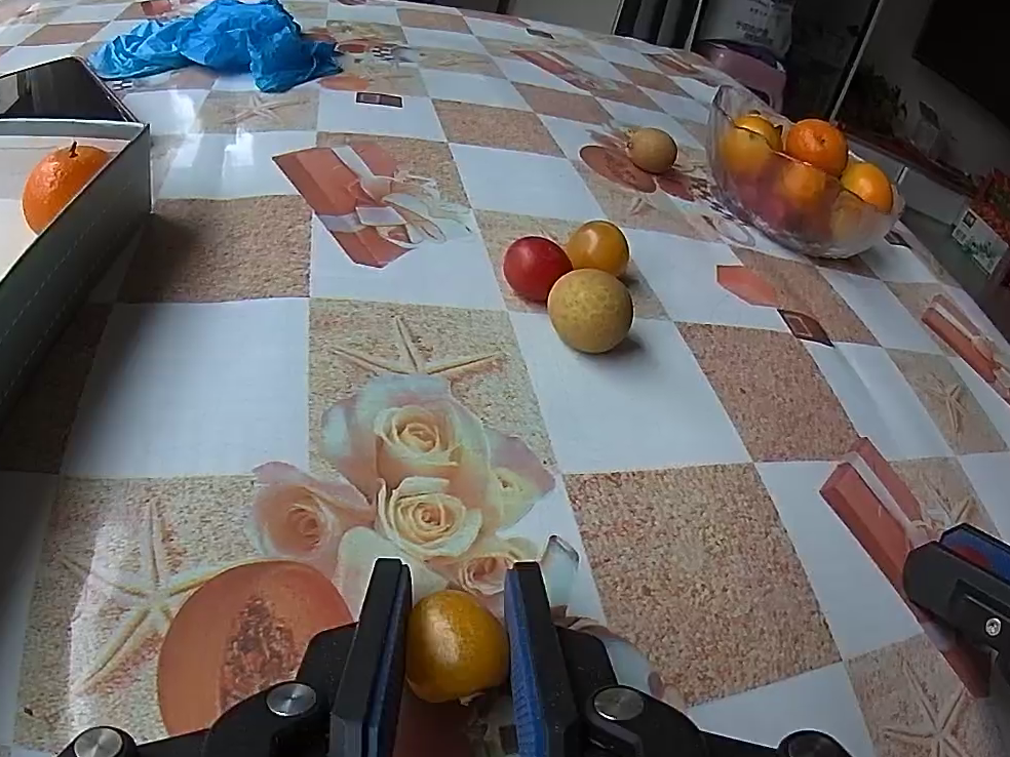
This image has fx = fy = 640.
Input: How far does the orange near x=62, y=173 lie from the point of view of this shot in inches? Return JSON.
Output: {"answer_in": 6.5}
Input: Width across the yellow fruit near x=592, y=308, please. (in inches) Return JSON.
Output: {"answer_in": 1.0}
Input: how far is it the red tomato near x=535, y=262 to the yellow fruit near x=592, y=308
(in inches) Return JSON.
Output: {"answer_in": 1.1}
